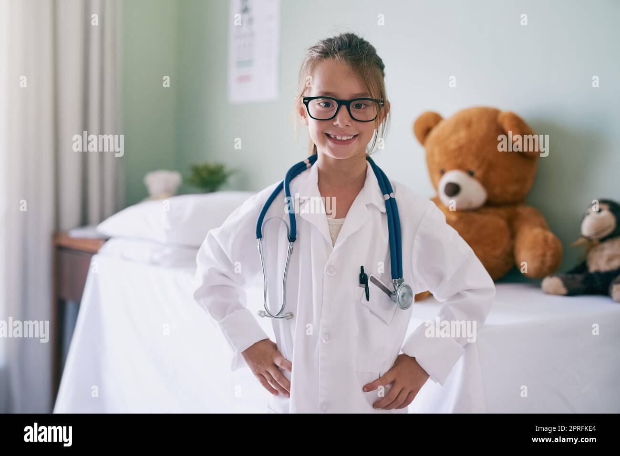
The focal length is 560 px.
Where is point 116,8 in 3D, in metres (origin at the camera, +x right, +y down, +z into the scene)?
(-0.84, -0.95, 2.44)

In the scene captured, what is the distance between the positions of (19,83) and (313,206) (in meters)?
1.68

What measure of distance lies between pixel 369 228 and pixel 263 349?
0.28m

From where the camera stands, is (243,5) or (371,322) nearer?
(371,322)

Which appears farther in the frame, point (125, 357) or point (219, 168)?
point (219, 168)

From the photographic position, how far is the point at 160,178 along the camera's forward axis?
2467mm

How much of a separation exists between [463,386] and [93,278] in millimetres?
1418

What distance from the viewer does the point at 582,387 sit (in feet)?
3.99

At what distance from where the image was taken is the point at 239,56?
243 cm

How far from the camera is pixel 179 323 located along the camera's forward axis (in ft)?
5.35

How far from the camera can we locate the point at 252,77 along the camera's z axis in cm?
237

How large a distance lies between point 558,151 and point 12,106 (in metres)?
1.90

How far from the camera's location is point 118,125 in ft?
8.19

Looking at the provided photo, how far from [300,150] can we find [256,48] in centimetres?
54

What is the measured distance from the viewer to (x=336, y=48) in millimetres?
917

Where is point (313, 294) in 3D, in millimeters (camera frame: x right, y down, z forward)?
(5, 109, 920)

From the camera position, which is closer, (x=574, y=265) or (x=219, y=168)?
(x=574, y=265)

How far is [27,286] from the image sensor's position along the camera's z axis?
2.21 meters

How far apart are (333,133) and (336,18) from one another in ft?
4.07

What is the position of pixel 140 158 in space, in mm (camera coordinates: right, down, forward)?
(-807, -329, 2686)

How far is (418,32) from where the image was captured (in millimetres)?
1799
